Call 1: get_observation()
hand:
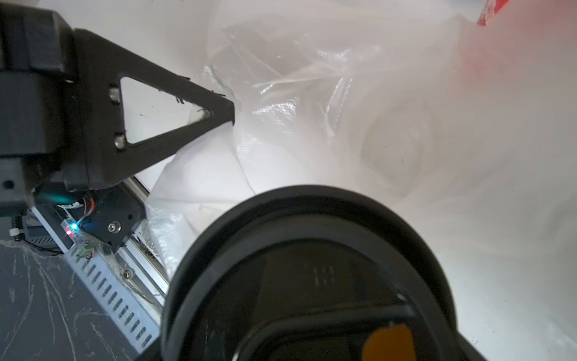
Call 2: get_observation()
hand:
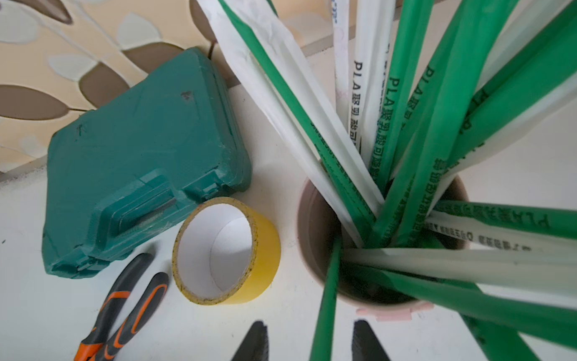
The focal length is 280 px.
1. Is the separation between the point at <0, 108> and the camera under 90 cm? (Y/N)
Y
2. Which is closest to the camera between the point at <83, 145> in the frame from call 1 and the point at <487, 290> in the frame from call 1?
the point at <83, 145> in the frame from call 1
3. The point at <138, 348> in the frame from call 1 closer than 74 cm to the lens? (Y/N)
Y
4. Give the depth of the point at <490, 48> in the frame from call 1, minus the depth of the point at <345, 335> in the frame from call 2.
4.0 cm
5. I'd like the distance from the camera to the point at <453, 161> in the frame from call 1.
27.9 cm
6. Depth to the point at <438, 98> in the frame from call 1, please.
28.7 cm
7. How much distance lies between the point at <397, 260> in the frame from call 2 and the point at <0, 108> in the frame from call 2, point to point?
55.4 cm
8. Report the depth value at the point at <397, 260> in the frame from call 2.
14.2 cm
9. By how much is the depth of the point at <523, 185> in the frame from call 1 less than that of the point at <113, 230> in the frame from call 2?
6.4 cm
